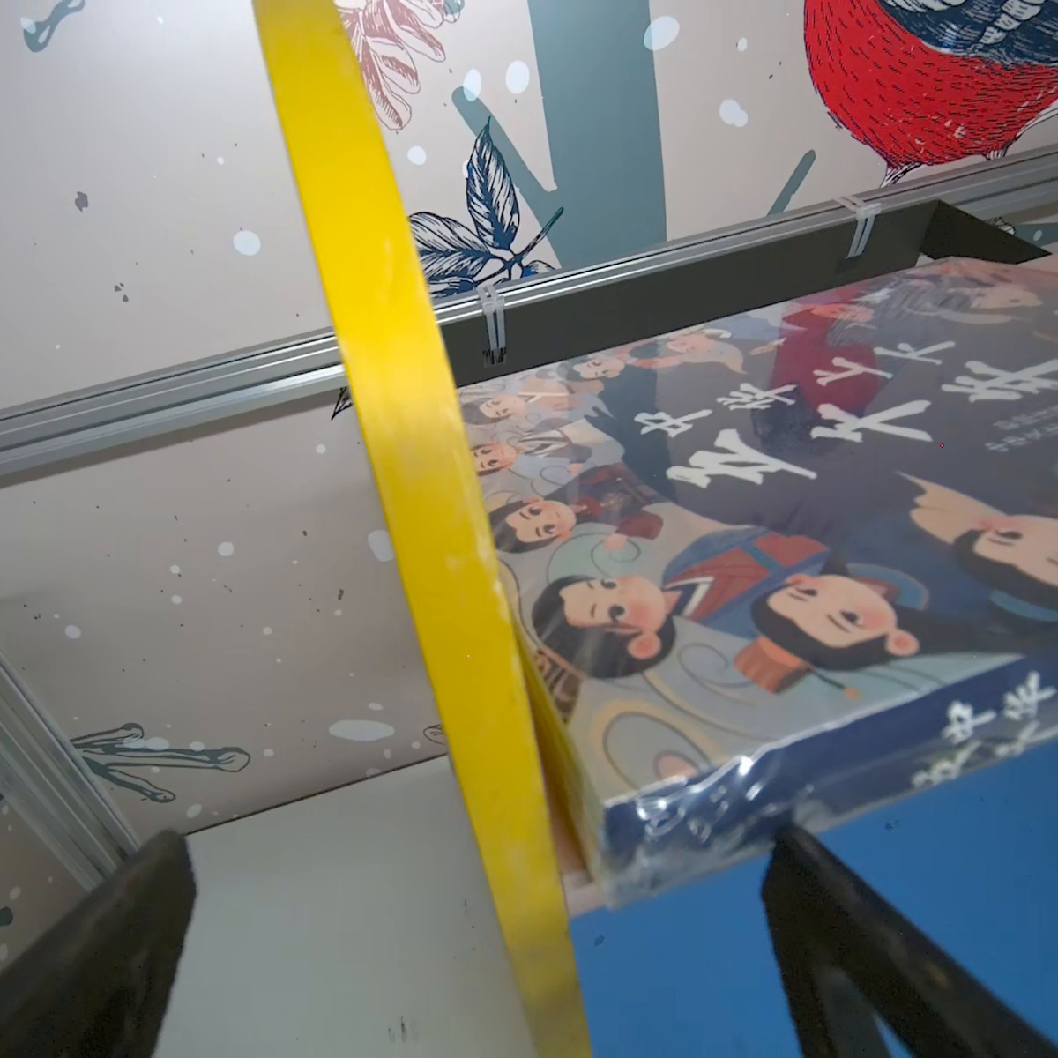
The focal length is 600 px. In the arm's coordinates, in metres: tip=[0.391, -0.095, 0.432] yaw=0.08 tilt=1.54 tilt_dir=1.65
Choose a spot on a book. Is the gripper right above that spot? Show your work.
Book: pixel (915, 512)
Going straight down, the gripper lands at: (470, 859)
Error right in the image ≈ 0.096 m
Error up in the image ≈ 0.047 m
Image right, in the arm's axes = (cos(yaw), sin(yaw)) = (cos(0.08), sin(0.08)) = (0.997, 0.080)
Image up, in the arm's axes = (-sin(yaw), cos(yaw)) = (-0.080, 0.997)
Move = error right × image right + error up × image up = 0.096 × (0.997, 0.080) + 0.047 × (-0.080, 0.997) = (0.092, 0.055) m
Goal = tip + move = (0.391, -0.095) + (0.092, 0.055) = (0.483, -0.040) m
Distance to move = √(0.092² + 0.055²) = 0.107 m
Lined up (within 0.02 m)? 0.107 ≥ 0.02, so no
